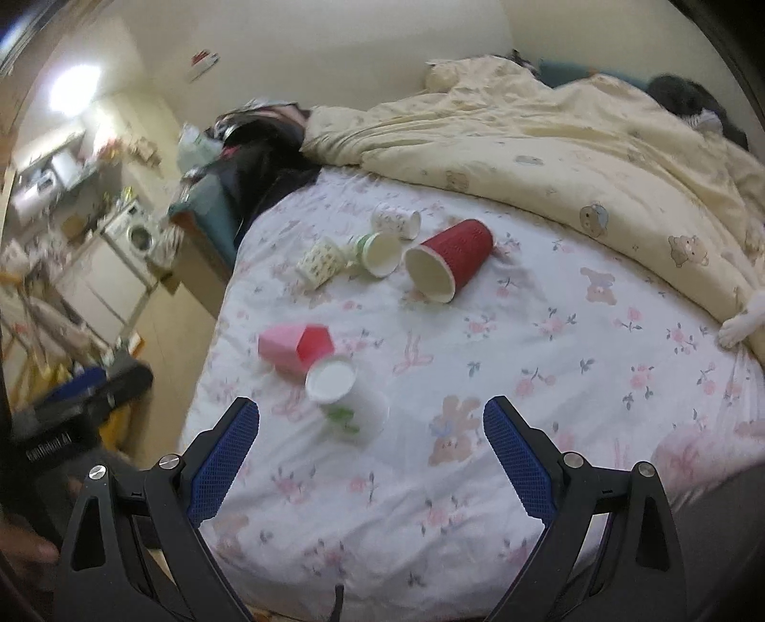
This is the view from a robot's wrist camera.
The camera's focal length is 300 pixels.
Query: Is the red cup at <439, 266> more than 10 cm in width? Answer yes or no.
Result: no
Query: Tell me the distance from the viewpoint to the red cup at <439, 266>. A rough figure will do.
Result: ~35 cm
